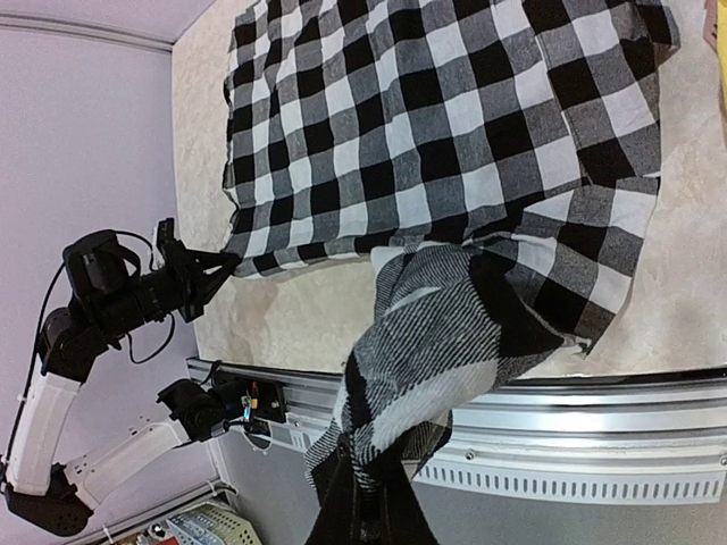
Query: Estimate how far from the lens pixel x=611, y=150 is.
Result: 0.273m.
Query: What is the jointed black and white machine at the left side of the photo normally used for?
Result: It is a robot arm, normally used for gripping and moving objects.
Query: depth from camera for pixel x=528, y=50
Result: 0.300m.
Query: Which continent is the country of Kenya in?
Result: Africa
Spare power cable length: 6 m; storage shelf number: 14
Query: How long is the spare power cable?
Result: The spare power cable is 6 m long.
Query: By how much does the camera's distance to the spot seen at x=210, y=528 exceed its distance to pixel x=494, y=110?
Result: 0.302m.
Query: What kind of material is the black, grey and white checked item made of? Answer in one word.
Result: Fabric
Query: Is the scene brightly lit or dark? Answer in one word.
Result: Bright
